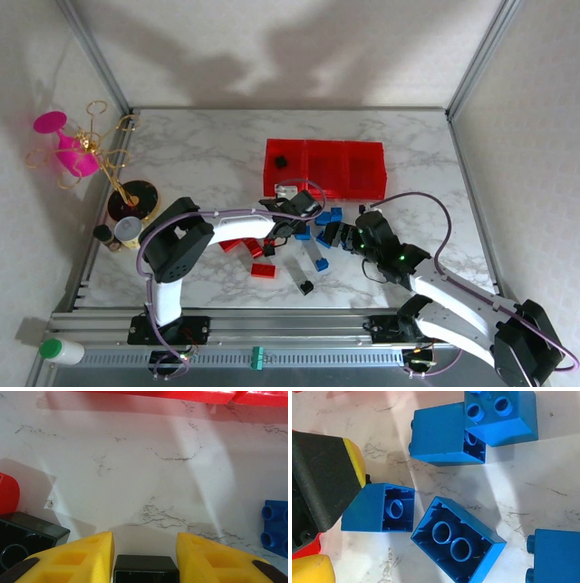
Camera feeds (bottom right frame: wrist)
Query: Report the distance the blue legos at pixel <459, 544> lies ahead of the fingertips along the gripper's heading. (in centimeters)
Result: around 5.8 centimeters
